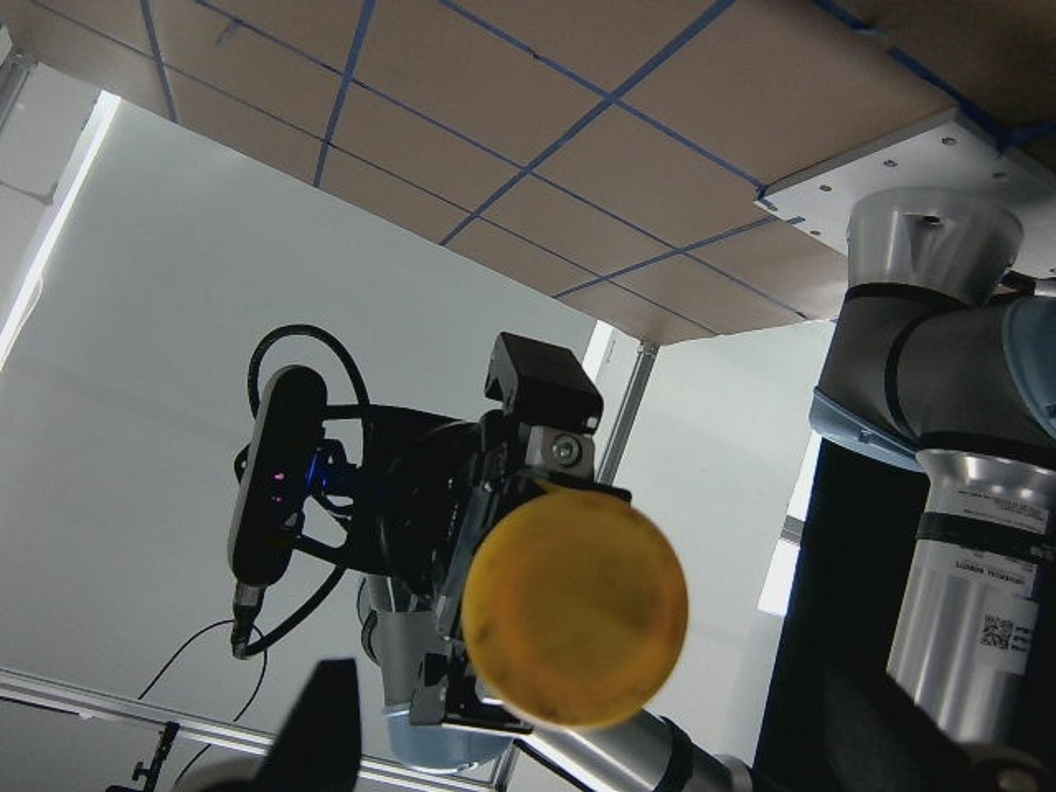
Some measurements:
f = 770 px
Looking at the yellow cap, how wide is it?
4.1 cm
